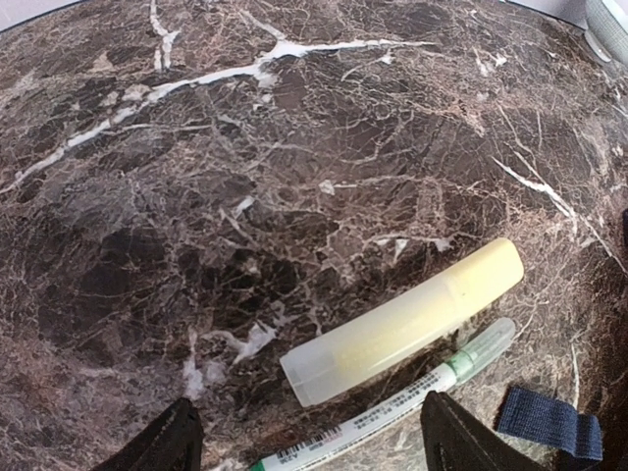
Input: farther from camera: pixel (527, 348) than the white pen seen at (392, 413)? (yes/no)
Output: yes
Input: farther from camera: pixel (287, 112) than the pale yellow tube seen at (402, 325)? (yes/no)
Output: yes
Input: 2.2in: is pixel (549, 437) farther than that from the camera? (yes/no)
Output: yes
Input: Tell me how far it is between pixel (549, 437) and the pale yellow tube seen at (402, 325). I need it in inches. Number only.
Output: 5
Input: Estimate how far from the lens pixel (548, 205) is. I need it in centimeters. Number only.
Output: 17
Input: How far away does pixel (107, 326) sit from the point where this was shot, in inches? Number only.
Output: 5
